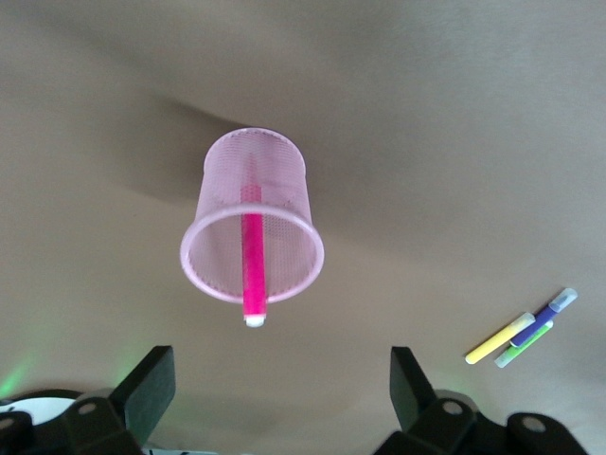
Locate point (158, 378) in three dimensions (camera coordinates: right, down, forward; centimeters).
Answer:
(-5.5, 5.5, 13.6)

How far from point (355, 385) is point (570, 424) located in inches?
27.12

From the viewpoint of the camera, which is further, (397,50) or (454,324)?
(454,324)

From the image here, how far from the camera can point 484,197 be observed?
0.347 meters

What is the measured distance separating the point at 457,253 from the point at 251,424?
20.94 inches

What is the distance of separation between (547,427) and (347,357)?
47.0 cm

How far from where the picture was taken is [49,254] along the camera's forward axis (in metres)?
0.344

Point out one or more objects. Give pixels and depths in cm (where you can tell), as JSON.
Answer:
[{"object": "pale pink cup", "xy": [253, 217]}, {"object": "pink marker", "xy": [253, 257], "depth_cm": 23.6}]

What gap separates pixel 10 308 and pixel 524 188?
21.30 inches

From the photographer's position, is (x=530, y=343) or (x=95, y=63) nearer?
(x=95, y=63)

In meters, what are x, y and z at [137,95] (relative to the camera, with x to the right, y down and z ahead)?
(-0.115, -0.093, 0.249)

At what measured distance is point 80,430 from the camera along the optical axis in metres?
0.094

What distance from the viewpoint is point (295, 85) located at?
25.5cm

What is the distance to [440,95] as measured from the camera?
27.0 centimetres

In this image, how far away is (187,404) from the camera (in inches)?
23.87

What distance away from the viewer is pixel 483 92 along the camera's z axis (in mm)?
272

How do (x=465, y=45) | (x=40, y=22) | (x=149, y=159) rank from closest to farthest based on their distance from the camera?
(x=40, y=22) → (x=465, y=45) → (x=149, y=159)

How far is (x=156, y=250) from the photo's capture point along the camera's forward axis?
354 millimetres
